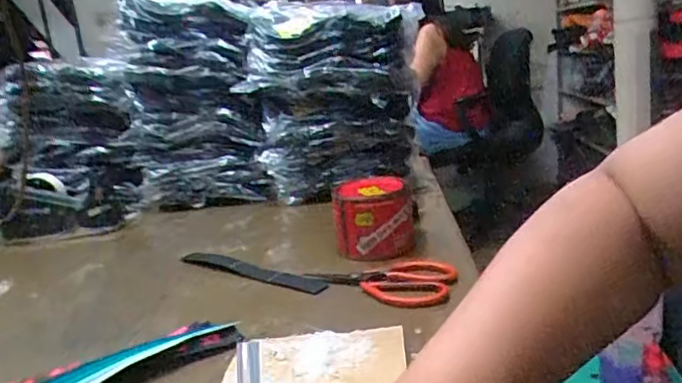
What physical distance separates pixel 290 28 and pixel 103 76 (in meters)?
0.36

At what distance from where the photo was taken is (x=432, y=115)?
2654 millimetres

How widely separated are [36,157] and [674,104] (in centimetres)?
199.1

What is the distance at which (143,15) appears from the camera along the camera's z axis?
1.01 metres

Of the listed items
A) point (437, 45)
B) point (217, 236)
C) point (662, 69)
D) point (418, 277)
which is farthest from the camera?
point (437, 45)

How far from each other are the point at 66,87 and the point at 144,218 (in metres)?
0.28

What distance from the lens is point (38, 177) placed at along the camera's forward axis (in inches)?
39.95

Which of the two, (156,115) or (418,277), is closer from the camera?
(418,277)

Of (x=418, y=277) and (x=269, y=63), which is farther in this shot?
(x=269, y=63)

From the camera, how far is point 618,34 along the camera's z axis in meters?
2.02

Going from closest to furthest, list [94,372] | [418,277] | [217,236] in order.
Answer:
[94,372] < [418,277] < [217,236]

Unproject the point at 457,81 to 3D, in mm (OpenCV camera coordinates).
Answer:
(577, -542, 2825)

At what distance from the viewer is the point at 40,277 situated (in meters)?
1.02

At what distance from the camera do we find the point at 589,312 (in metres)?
0.31

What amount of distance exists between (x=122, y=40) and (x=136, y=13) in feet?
0.21

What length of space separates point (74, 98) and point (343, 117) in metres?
0.51

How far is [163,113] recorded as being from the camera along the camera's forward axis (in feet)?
3.41

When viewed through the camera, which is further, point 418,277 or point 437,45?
point 437,45

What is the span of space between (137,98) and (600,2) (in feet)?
6.69

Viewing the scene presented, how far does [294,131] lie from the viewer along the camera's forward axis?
1002mm

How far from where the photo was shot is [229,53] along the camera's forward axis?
1.01 metres

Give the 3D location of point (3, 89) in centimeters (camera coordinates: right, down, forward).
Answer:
(-61.7, -18.6, 104.7)

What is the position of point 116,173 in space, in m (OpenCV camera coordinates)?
(-0.427, -0.033, 1.091)
